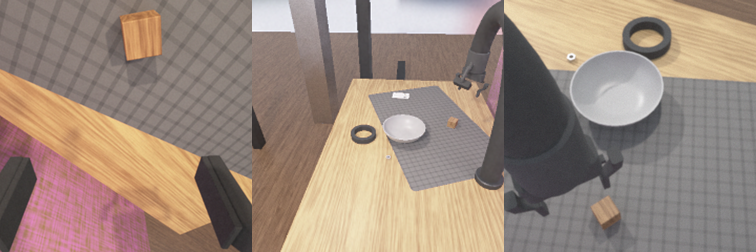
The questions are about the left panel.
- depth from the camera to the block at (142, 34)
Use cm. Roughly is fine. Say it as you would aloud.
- eighteen centimetres
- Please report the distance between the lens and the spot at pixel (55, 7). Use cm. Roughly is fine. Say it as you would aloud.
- twenty centimetres
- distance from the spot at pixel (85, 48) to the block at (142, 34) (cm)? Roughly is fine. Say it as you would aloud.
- seven centimetres
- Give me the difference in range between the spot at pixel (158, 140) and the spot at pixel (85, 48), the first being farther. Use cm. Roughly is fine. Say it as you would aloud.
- nine centimetres
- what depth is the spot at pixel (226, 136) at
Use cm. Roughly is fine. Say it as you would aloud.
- thirty-two centimetres
